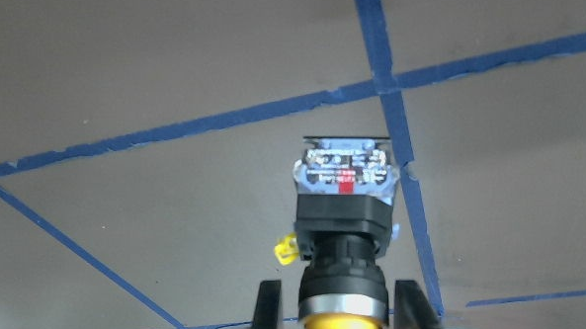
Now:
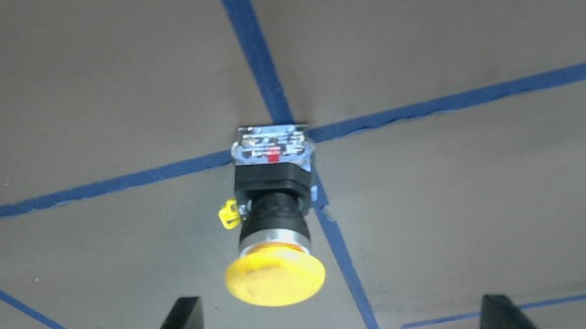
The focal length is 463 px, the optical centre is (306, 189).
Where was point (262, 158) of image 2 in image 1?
moved
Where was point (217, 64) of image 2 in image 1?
out of view
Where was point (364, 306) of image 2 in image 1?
[430, 279]
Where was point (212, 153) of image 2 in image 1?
[300, 96]
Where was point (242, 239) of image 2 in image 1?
moved
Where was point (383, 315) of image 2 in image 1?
[449, 290]
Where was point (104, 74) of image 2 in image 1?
out of view
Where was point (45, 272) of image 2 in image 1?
[113, 219]
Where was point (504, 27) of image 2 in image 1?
out of view
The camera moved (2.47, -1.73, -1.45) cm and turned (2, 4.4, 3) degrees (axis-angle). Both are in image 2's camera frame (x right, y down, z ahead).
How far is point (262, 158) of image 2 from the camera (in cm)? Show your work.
In image 1: it moved, so can't triangulate
Depth by eye ≈ 19.6 cm
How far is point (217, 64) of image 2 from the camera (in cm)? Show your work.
In image 1: out of view, so can't triangulate
Depth by eye ≈ 18.6 cm
